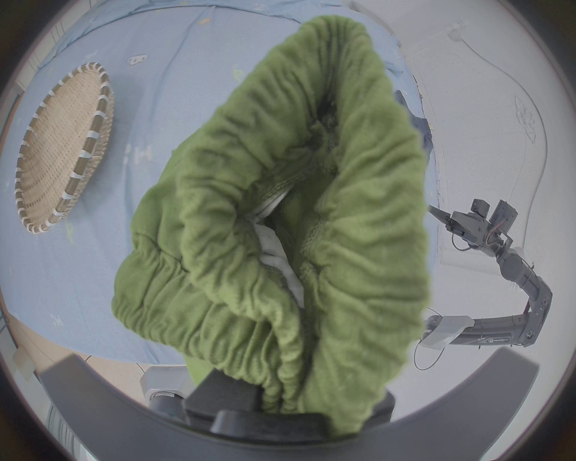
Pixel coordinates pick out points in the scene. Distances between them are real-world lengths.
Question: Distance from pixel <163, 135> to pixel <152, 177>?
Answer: 70mm.

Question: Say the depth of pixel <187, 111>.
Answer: 188mm.

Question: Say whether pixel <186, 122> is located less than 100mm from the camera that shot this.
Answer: No.

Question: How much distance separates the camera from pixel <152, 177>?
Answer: 180mm.

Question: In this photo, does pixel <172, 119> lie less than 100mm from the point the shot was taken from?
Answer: No.

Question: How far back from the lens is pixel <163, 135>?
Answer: 178mm.

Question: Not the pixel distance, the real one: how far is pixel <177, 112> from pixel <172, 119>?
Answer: 16mm.

